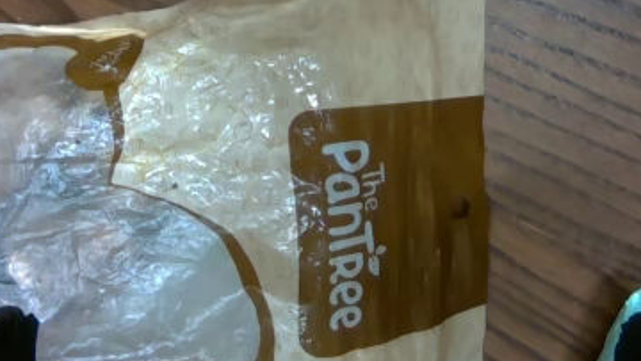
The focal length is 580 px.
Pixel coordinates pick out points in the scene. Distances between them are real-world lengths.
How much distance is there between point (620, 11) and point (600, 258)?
0.078 m

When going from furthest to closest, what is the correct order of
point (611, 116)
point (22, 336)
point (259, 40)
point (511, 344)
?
1. point (511, 344)
2. point (611, 116)
3. point (259, 40)
4. point (22, 336)

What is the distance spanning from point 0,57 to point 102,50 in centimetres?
3.2

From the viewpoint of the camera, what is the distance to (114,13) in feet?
0.611

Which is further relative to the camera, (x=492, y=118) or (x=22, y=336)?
(x=492, y=118)

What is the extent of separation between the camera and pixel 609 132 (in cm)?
17.4

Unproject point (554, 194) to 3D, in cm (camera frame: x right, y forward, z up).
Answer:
(7.4, 18.1, -0.4)

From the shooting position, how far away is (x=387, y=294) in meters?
0.169

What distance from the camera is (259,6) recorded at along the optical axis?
154 millimetres

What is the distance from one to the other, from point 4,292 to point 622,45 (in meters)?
0.198

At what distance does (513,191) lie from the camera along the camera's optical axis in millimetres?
182

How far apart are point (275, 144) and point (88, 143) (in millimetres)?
51

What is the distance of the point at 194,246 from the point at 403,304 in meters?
0.062

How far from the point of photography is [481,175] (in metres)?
0.181

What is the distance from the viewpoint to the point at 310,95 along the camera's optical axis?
0.151m

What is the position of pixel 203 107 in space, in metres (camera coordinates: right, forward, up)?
(-0.031, 0.153, 0.019)

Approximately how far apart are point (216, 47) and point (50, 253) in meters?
0.077

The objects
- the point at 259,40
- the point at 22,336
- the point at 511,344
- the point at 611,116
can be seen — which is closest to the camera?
the point at 22,336

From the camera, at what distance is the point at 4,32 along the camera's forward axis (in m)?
0.165

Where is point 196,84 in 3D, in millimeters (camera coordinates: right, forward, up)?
(-32, 152, 25)

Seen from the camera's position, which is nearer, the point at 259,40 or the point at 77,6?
the point at 259,40

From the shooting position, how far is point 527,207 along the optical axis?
18.3cm
